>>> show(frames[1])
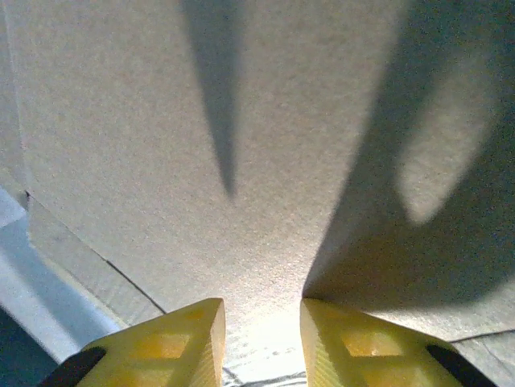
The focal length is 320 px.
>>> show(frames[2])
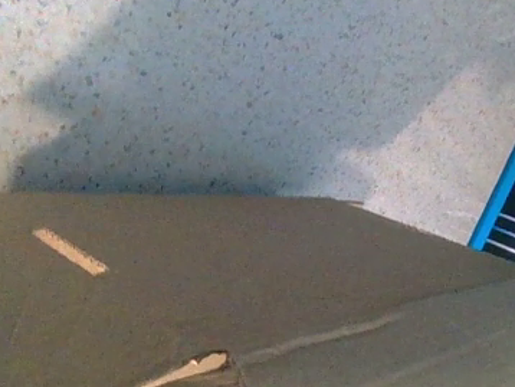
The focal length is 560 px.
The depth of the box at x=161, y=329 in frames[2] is 13.1 cm.
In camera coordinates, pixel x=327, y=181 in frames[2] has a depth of 42.3 cm.
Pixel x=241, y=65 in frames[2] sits 33.6 cm from the camera.
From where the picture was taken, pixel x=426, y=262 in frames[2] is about 21.4 cm away.
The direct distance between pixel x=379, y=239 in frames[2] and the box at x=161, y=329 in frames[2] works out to 13.7 cm.
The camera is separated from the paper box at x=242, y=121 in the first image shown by 6.9 cm.
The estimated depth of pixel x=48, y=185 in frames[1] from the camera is 14.3 cm.
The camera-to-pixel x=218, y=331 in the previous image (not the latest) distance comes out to 8.1 cm.
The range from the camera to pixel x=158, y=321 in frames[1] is 7.5 cm.
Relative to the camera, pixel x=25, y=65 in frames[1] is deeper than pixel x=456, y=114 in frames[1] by 5.2 cm.
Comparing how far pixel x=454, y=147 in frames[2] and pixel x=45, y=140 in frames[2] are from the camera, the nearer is pixel x=45, y=140 in frames[2].
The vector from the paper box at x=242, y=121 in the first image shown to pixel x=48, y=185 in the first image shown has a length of 11.9 cm.
